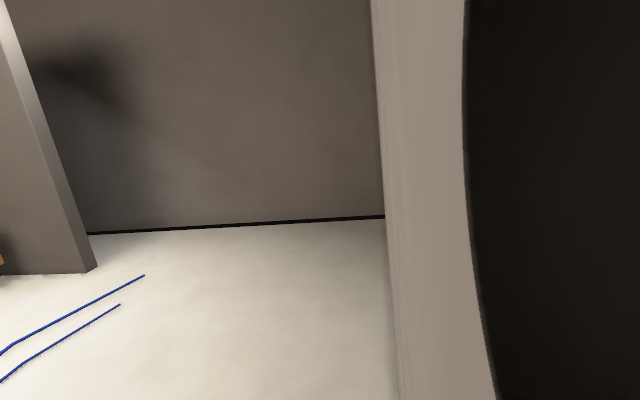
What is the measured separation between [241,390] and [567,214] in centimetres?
112.5

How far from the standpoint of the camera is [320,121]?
234.5cm

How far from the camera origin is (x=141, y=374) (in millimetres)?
1129

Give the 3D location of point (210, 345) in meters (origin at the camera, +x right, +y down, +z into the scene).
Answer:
(-0.441, 0.586, 1.233)

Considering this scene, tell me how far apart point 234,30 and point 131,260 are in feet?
6.026

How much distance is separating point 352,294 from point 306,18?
1.882 m

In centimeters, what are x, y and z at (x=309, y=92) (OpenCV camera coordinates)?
(-7.9, -80.7, 229.7)

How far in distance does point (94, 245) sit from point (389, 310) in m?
2.592

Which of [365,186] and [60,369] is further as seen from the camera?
[365,186]

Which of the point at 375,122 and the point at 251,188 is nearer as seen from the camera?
the point at 375,122

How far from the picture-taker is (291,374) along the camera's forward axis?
41.08 inches

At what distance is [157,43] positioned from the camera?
2391 mm

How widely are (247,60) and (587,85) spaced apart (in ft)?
8.177

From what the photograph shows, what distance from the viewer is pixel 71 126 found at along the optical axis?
273.9 centimetres

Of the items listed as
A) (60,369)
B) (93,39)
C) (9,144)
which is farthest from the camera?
(93,39)

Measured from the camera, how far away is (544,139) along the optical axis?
16.0cm

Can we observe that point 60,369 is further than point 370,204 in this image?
No

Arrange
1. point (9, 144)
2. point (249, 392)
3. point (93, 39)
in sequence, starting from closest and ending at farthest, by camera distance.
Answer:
1. point (249, 392)
2. point (9, 144)
3. point (93, 39)

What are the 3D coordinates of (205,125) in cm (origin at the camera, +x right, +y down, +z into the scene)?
(-94.1, -61.2, 251.6)

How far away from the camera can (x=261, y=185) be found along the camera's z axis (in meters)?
2.582

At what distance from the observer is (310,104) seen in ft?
7.615

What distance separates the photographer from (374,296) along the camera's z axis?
1414 millimetres

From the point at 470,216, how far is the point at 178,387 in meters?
1.162
